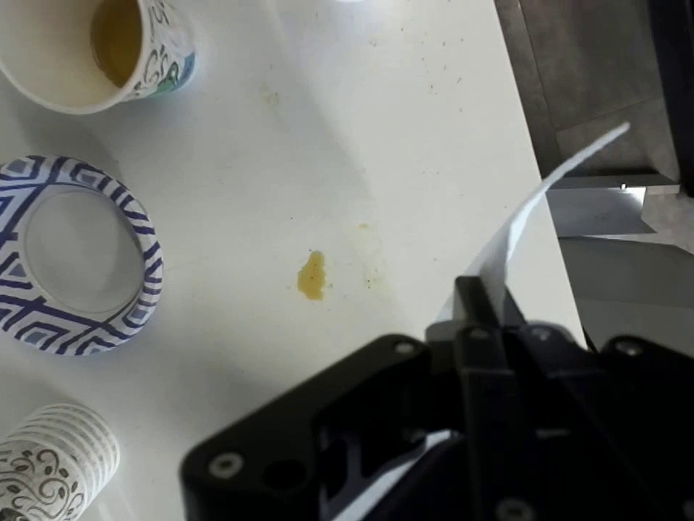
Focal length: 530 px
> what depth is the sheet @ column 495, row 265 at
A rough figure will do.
Around 16 centimetres
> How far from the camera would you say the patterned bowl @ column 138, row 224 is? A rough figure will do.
Around 39 centimetres
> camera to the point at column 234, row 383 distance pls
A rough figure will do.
Around 46 centimetres
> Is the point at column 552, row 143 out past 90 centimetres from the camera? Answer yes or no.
Yes
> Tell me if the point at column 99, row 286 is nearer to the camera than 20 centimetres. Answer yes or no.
No
